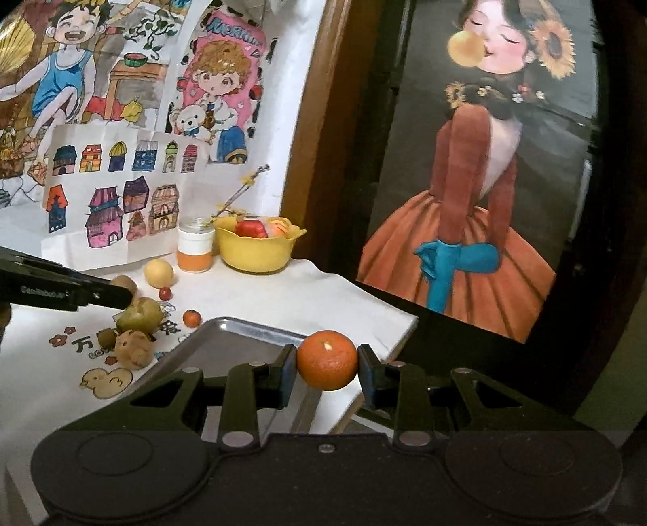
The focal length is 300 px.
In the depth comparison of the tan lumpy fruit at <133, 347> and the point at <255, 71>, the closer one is the tan lumpy fruit at <133, 347>.
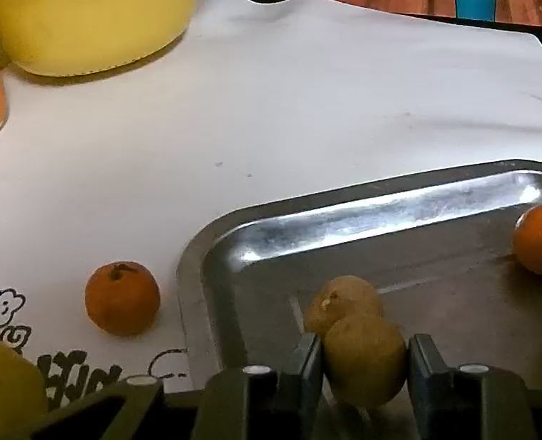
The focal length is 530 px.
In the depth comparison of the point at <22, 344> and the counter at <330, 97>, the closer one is the point at <22, 344>.
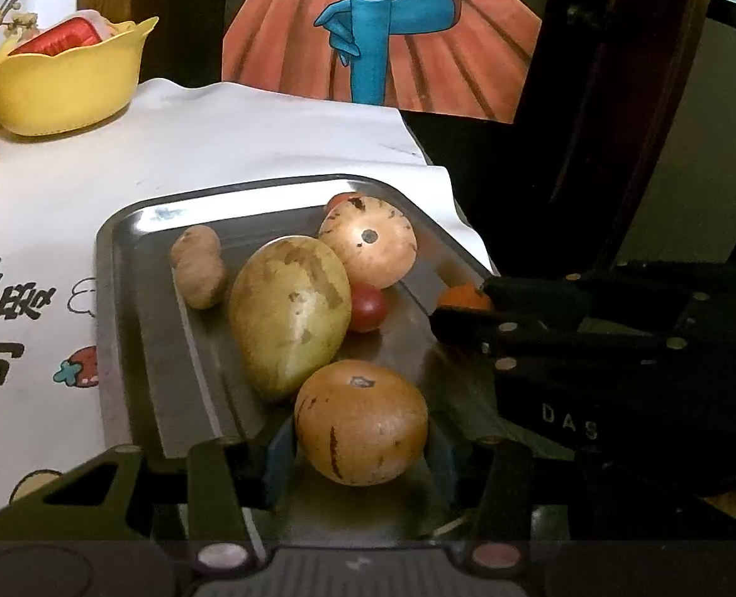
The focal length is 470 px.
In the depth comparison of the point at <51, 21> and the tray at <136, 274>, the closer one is the tray at <136, 274>.
